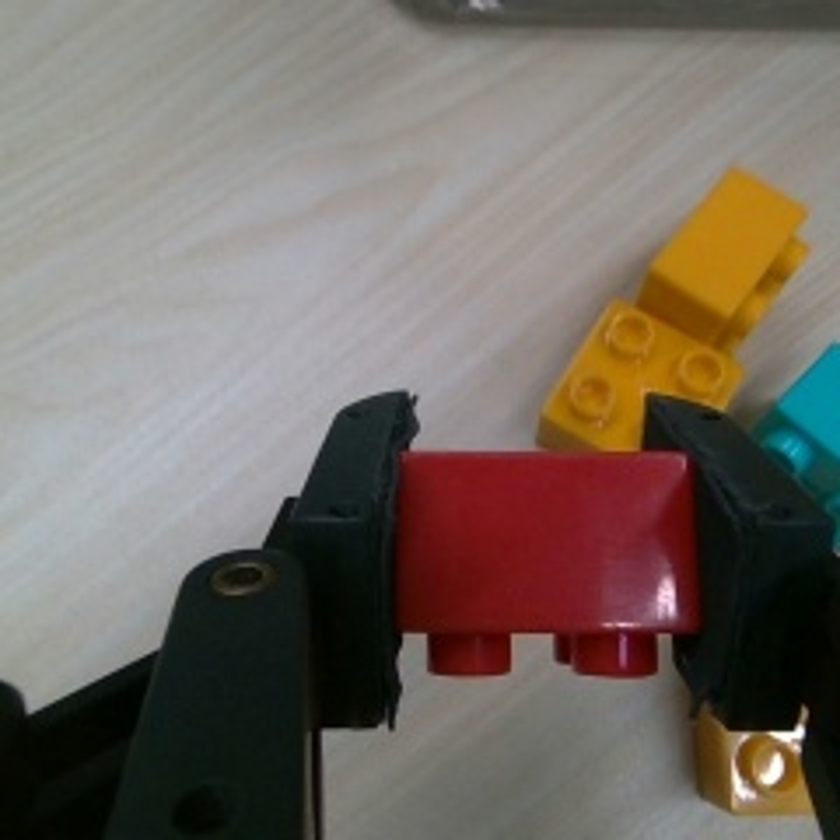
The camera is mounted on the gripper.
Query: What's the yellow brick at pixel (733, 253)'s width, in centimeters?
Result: 3.4 centimeters.
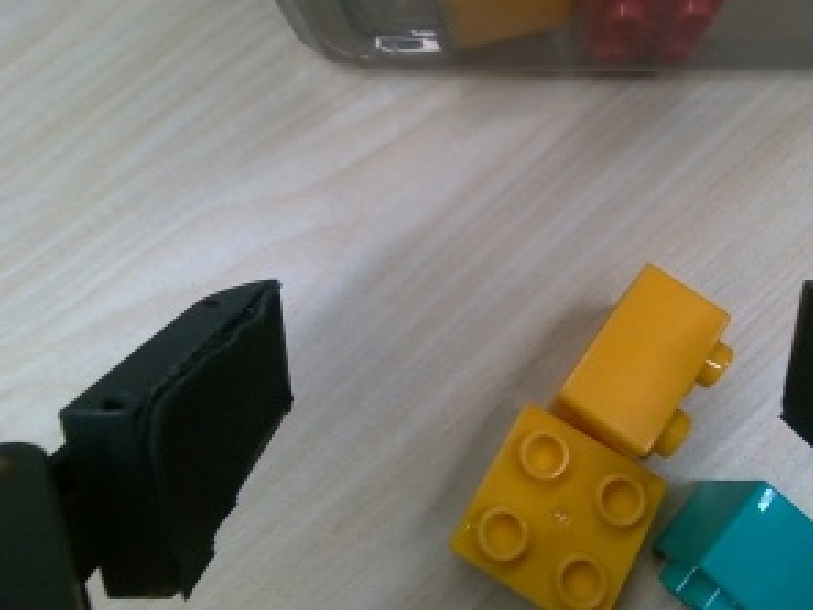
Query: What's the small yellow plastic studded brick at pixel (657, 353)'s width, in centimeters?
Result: 1.9 centimeters.
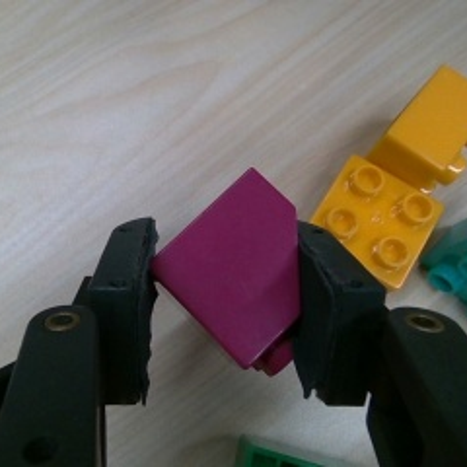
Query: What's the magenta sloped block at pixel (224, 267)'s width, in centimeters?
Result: 3.2 centimeters.
